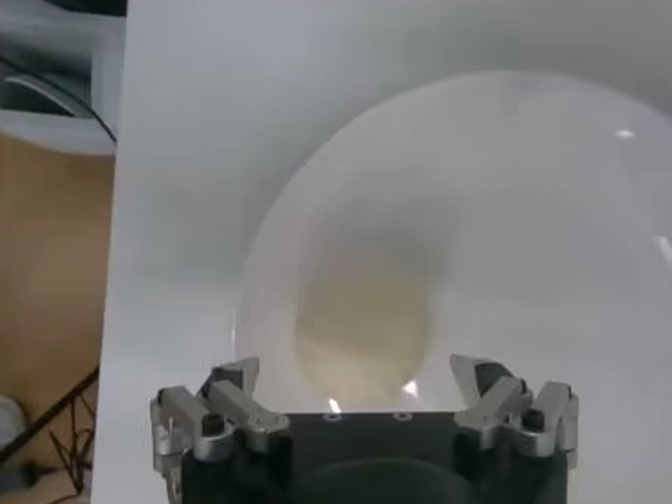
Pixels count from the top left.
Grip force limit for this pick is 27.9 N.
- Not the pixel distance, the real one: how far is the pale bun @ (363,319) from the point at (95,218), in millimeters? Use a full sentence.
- The real-world distance between the pale bun @ (363,319) and the point at (95,218) is approximately 929 mm.
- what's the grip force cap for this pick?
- 27.9 N
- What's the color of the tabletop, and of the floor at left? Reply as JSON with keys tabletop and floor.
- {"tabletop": "white", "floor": "brown"}
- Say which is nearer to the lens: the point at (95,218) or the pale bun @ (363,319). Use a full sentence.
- Of the point at (95,218) and the pale bun @ (363,319), the camera is closer to the pale bun @ (363,319).
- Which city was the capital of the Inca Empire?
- Cusco
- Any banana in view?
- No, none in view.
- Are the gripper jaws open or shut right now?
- The gripper jaws are open.
